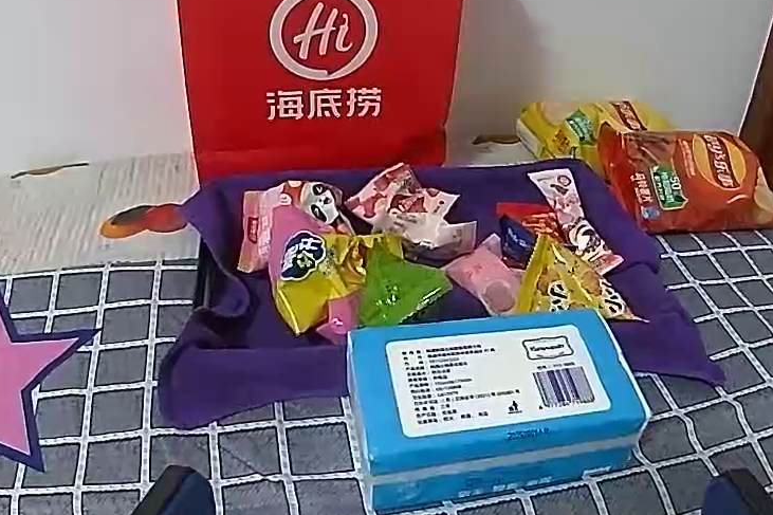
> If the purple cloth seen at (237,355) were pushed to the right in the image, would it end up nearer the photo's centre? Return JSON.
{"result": "yes"}
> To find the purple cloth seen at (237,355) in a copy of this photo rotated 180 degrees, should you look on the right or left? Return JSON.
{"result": "right"}
